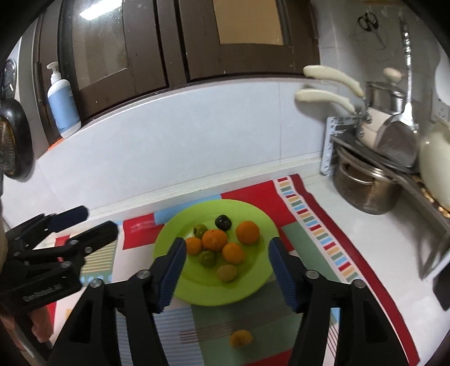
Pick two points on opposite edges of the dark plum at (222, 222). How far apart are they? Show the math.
Physical span ≈ 3.1 cm
Edge pixels: (217, 217), (229, 229)
Apparent span = sqrt((229 - 217)^2 + (229 - 217)^2) = 17 px
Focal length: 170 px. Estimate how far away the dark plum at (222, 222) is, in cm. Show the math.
Distance from the camera = focal length * physical span / apparent span = 170 * 3.1 / 17 = 31.0 cm
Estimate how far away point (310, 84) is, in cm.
30.0
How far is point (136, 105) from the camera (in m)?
0.252
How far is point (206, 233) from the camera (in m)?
0.278
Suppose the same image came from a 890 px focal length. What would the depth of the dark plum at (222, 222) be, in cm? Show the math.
Distance from the camera = focal length * physical span / apparent span = 890 * 3.1 / 17 = 162.3 cm
